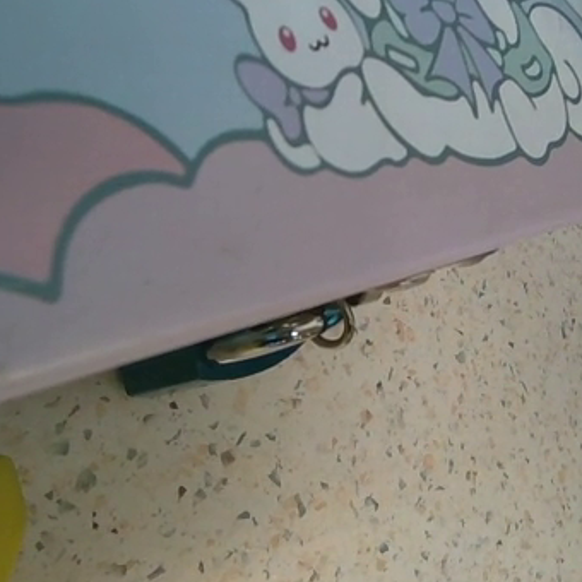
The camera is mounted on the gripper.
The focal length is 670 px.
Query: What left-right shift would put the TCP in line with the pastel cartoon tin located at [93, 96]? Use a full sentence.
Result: Taken left-right from the claw, the pastel cartoon tin located at [93, 96] is located 1.3 centimeters left.
